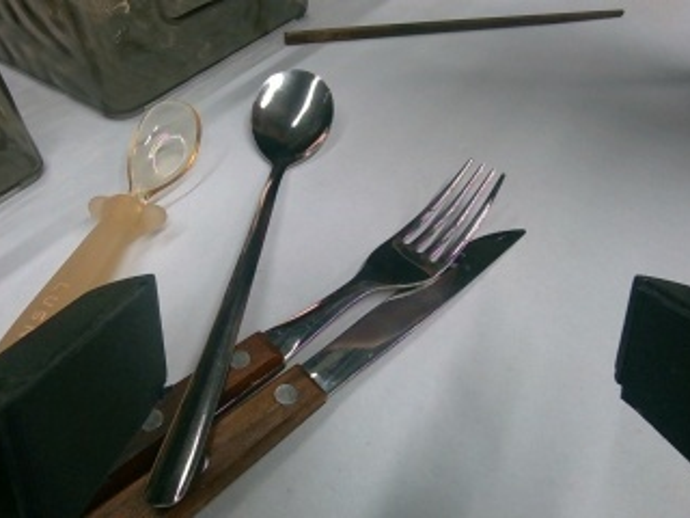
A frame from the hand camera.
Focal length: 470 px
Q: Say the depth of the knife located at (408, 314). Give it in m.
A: 0.153
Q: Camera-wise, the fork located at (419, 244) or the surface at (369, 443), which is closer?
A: surface at (369, 443)
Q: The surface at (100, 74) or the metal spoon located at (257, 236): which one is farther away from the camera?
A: surface at (100, 74)
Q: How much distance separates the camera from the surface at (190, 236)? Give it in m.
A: 0.170
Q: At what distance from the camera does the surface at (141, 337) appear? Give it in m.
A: 0.076
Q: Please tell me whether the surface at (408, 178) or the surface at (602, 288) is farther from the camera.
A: surface at (408, 178)
